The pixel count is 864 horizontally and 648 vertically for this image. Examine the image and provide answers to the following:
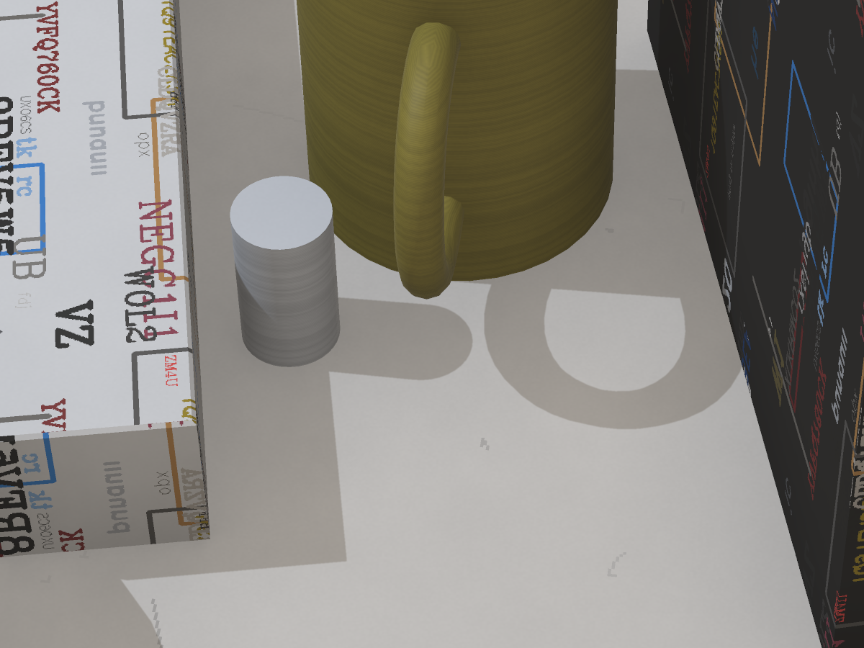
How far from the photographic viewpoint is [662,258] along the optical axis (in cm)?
68.8

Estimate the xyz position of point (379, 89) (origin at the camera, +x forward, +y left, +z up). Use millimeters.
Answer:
(648, 11, 48)

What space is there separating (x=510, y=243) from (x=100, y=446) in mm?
112

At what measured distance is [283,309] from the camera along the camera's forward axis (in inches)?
25.81

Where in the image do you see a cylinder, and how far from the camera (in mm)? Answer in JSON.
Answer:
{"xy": [286, 271], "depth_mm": 647}

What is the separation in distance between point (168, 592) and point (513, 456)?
77 millimetres

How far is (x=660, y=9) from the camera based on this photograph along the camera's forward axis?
71.3cm

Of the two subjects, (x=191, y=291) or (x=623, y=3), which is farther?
(x=623, y=3)

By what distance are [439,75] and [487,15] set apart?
1.9 cm

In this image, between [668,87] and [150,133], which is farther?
[668,87]

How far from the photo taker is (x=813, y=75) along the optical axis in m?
0.558

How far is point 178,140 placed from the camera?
663 mm

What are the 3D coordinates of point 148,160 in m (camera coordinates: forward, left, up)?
(0.659, 0.059, 0.034)

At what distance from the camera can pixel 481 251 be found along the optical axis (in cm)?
67.8

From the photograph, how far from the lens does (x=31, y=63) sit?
0.680 meters

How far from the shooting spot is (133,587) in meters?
0.631

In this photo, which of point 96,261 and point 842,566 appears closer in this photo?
point 842,566

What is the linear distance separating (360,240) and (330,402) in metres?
0.043
